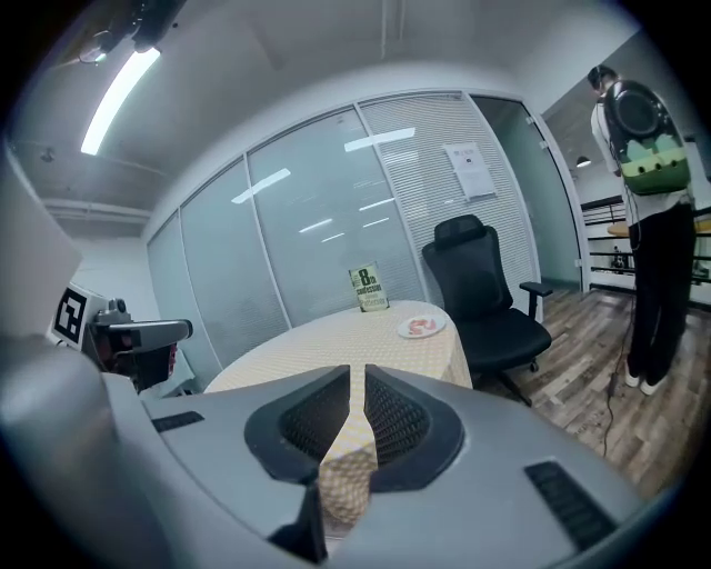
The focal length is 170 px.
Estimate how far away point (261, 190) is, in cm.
121.3
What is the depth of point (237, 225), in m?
1.263
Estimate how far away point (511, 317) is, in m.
0.781
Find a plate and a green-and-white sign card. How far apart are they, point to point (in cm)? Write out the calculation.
Plate: pixel (422, 328), depth ≈ 49.3 cm
Green-and-white sign card: pixel (367, 288), depth ≈ 88.2 cm
Offset in the image plane ≈ 18.8 cm
Depth offset = 88.2 − 49.3 = 38.9 cm
Distance = √(offset in the image plane² + depth offset²) = √(18.8² + 38.9²) = 43.2 cm
